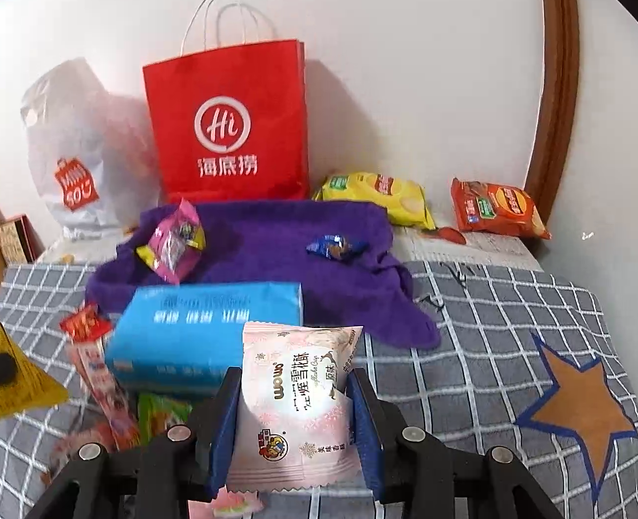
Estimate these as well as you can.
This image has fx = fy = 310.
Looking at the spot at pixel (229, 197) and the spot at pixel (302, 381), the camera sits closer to the spot at pixel (302, 381).
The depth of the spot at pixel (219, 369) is 0.185m.
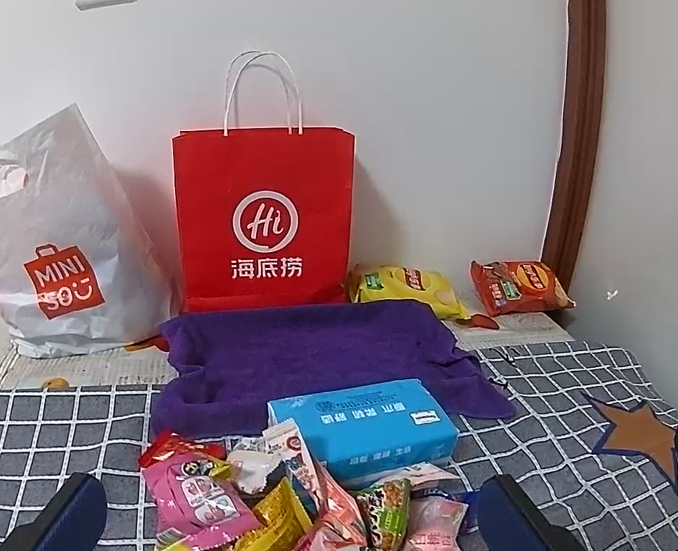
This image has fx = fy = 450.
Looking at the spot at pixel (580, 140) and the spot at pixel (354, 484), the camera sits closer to the spot at pixel (354, 484).
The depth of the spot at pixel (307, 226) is 0.588m.
